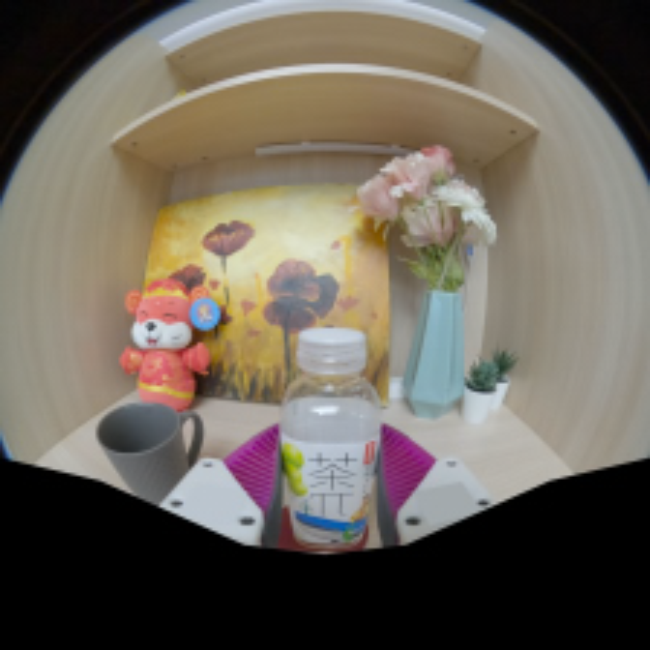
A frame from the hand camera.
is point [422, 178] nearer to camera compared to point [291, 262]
yes
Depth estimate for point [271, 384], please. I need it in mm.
415
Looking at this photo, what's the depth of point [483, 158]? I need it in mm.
363
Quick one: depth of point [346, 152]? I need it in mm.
431
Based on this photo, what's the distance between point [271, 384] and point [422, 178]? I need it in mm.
390
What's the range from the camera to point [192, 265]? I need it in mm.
433
